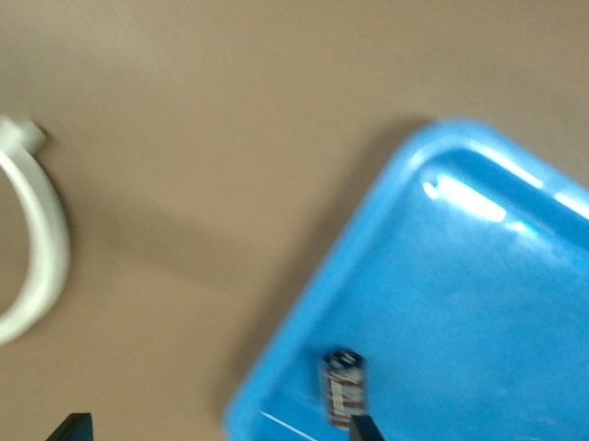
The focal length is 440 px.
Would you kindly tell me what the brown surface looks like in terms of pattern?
Plain, with no obvious pattern
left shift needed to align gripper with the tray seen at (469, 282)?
no
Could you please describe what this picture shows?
A blue tray holding a small dark cylindrical object sits on a brown surface, with a curved white object at the left edge and dark gripper tips at the bottom.
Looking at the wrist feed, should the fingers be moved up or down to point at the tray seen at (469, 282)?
up
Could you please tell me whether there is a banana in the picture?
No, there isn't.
